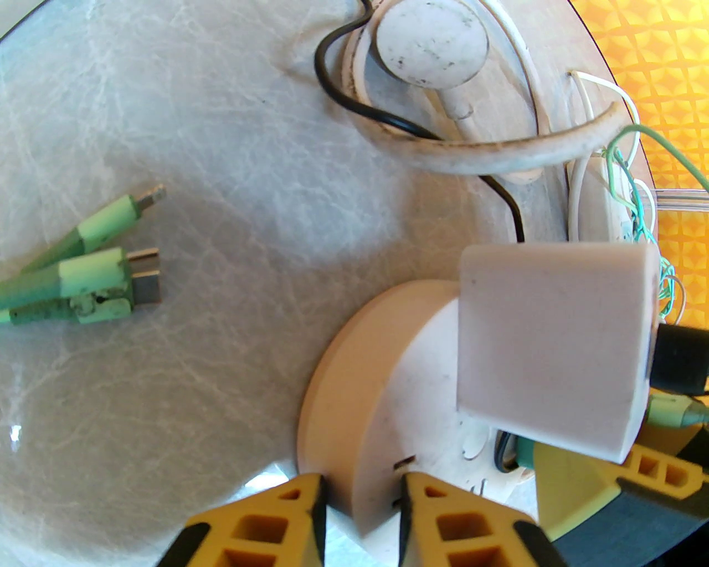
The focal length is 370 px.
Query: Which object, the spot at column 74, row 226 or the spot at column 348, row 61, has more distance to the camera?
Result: spot at column 348, row 61
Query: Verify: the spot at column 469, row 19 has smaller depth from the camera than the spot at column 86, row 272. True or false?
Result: false
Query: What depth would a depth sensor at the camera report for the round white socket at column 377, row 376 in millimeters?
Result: 85
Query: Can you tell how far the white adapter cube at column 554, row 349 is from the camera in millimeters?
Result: 75
